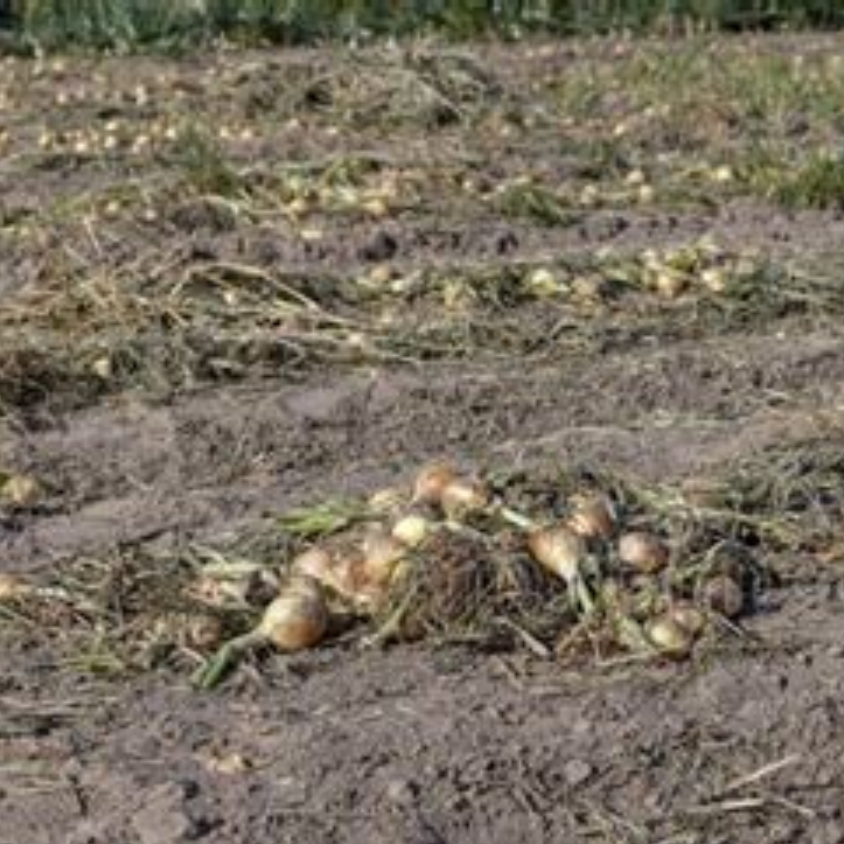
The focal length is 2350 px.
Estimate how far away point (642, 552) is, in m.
4.223
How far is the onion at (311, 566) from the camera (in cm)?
421.5
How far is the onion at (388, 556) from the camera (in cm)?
413.3
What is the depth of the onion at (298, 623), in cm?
402.7
